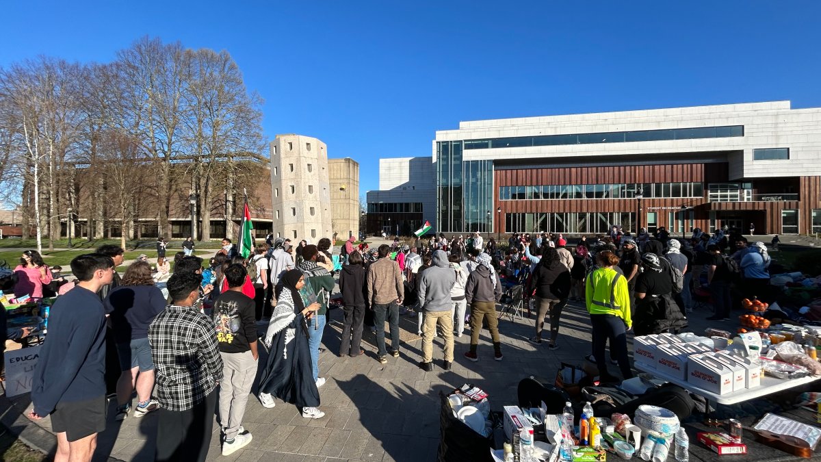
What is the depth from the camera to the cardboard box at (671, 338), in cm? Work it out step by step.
Edges: (657, 337), (682, 340)
Actual size across the view ≈ 26.3 cm
Size in the image = √((682 - 657)² + (340 - 337)²) = 25 px
Focal length ≈ 350 px
Depth = focal length · actual size / size in the image = 350 · 26.3 / 25 = 368.2 cm
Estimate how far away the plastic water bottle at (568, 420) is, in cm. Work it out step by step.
Edges: (569, 401), (570, 433)
Actual size across the view ≈ 25.9 cm
Size in the image = √((570 - 569)² + (433 - 401)²) = 32 px
Depth = focal length · actual size / size in the image = 350 · 25.9 / 32 = 283.3 cm
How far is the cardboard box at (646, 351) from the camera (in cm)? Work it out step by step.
Edges: (647, 335), (647, 367)
Actual size across the view ≈ 32.6 cm
Size in the image = 367 - 335 = 32 px
Depth = focal length · actual size / size in the image = 350 · 32.6 / 32 = 356.6 cm
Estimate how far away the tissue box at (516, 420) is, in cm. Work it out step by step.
Edges: (511, 405), (511, 439)
Actual size across the view ≈ 27.3 cm
Size in the image = 439 - 405 = 34 px
Depth = focal length · actual size / size in the image = 350 · 27.3 / 34 = 281.0 cm
